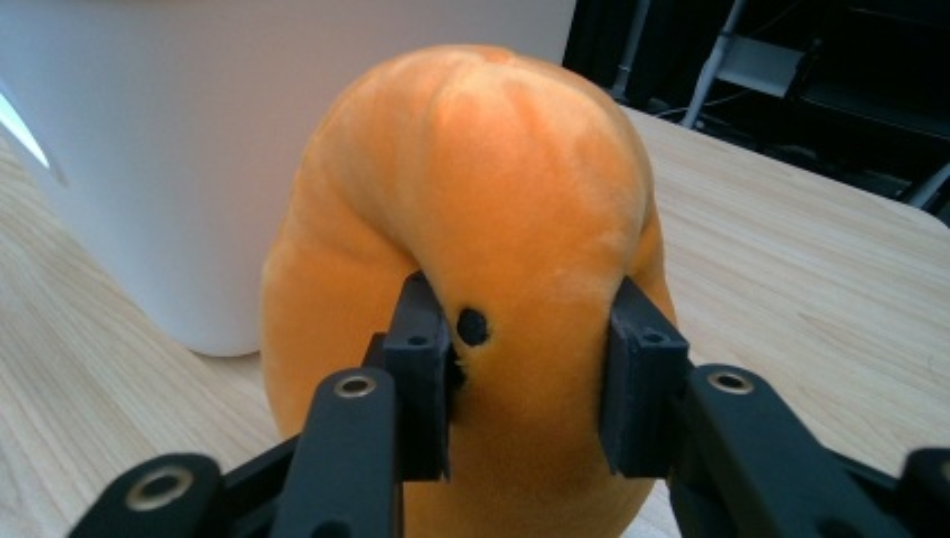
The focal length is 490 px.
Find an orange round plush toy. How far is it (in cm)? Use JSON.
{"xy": [473, 175], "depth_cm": 7.4}
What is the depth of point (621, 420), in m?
0.072
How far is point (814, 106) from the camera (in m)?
1.191
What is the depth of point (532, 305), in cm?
7.5
